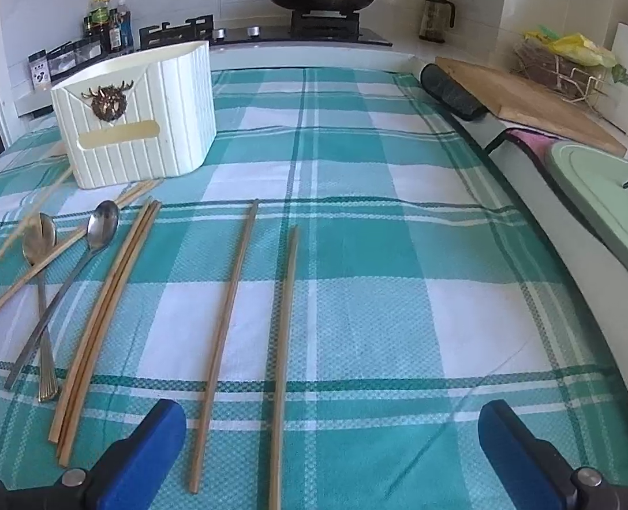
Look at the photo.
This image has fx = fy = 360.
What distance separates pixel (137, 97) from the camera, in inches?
10.9

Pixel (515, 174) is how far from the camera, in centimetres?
30.8

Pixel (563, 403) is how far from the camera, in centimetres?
15.8

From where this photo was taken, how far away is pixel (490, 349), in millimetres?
192

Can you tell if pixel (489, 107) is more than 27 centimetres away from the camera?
Yes

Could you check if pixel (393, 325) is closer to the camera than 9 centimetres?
No

